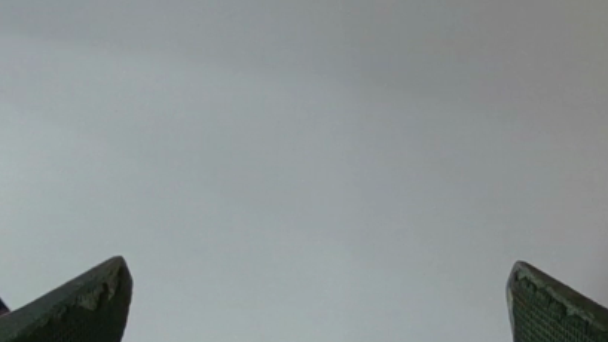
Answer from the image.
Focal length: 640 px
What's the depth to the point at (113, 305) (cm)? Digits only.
13.4
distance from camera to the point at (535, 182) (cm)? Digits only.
69.8
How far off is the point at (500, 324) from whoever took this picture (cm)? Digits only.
72.6
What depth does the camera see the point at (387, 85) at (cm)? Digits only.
68.7
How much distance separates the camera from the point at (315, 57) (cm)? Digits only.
68.6
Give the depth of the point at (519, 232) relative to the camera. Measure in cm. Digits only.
70.7
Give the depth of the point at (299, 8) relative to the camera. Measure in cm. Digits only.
67.9
